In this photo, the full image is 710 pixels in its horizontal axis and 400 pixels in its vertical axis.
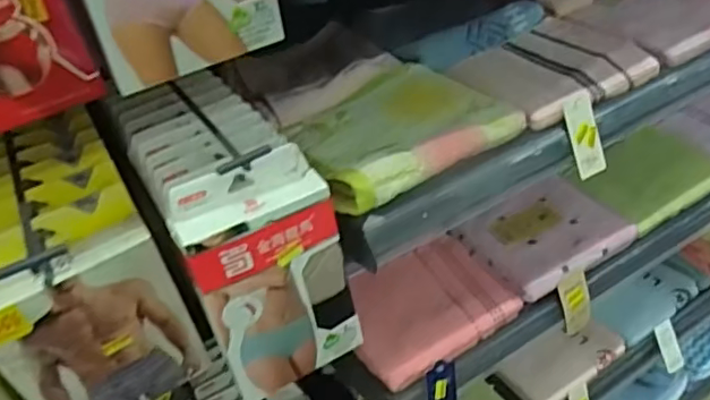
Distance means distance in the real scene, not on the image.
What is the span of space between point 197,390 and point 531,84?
1.786ft

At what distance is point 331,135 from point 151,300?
21.8cm

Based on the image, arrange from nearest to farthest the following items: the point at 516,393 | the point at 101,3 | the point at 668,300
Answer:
the point at 101,3 → the point at 516,393 → the point at 668,300

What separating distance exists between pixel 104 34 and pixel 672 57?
1.867ft

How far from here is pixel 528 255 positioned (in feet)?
2.567

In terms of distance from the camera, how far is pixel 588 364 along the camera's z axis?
960 millimetres

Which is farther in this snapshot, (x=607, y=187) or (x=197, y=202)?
(x=607, y=187)

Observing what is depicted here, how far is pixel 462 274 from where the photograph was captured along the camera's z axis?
78.1 cm

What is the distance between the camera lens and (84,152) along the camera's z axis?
559 mm

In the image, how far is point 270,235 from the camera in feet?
1.567

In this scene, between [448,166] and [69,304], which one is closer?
[69,304]

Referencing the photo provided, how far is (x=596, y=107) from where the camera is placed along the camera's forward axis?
0.641 m

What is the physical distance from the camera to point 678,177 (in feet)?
2.802

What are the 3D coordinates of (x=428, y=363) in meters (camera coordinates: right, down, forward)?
(0.081, 0.178, 0.696)

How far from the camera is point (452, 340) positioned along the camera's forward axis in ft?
2.330

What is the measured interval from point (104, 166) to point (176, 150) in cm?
6.2

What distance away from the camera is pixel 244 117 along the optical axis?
0.549 metres

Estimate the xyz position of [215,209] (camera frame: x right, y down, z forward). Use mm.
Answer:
(-100, 7, 471)

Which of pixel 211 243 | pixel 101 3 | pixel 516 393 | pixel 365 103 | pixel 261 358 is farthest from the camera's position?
pixel 516 393

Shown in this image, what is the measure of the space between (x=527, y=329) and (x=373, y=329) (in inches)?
7.56

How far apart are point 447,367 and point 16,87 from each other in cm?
50.2

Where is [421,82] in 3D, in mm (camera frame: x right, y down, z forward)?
(70, -122, 661)

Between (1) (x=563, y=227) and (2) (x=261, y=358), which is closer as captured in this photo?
(2) (x=261, y=358)
